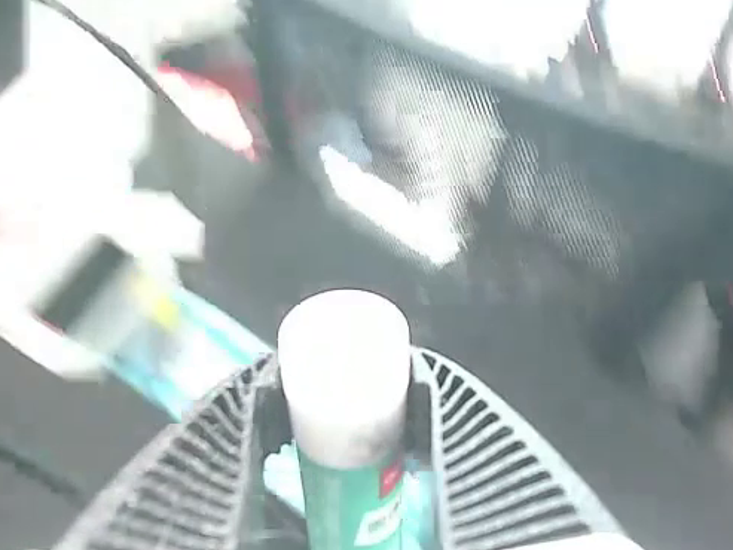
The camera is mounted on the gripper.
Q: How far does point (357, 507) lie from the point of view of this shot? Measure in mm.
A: 124
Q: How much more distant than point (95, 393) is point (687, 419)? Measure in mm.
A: 79
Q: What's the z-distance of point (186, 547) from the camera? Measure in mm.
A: 82
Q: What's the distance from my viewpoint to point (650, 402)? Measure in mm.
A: 476
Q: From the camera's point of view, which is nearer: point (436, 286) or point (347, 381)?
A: point (347, 381)
